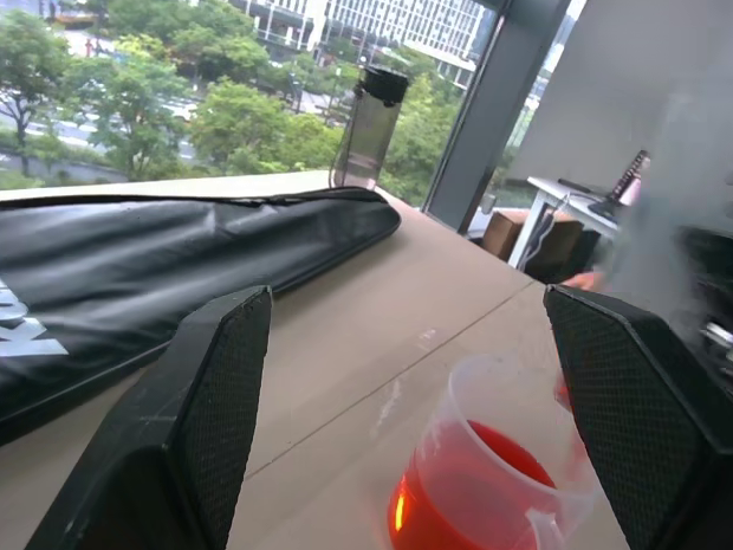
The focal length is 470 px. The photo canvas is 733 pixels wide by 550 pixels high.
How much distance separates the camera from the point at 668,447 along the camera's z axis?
2.46 inches

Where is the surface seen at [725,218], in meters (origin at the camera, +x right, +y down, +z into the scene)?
(0.110, -0.017, 0.141)

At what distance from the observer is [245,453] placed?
0.262 feet

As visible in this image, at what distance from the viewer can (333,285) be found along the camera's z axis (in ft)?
1.497

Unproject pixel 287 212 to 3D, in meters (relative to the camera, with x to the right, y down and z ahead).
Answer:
(-0.080, -0.064, 0.487)

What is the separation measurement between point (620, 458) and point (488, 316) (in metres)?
0.448

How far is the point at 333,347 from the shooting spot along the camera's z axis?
380 millimetres

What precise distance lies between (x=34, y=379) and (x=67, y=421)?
31mm

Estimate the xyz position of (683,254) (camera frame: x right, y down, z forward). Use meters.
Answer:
(0.105, -0.007, 0.152)

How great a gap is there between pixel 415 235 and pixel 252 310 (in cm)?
56.1

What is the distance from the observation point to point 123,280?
0.315m

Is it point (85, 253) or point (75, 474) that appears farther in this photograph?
point (85, 253)

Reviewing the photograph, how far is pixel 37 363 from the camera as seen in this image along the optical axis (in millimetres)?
239

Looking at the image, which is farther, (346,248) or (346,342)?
(346,248)

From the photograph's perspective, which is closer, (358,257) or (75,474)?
(75,474)

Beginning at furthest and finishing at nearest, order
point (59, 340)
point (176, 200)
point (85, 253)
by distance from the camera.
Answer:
1. point (176, 200)
2. point (85, 253)
3. point (59, 340)

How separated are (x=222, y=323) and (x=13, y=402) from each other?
0.214 metres

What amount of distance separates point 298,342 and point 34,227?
0.202m

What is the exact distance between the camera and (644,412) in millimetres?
67

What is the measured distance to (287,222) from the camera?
0.471 metres

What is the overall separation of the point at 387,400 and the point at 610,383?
0.924 feet

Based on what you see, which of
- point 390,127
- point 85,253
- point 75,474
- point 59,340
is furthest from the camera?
point 390,127

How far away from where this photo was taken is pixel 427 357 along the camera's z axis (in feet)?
1.341
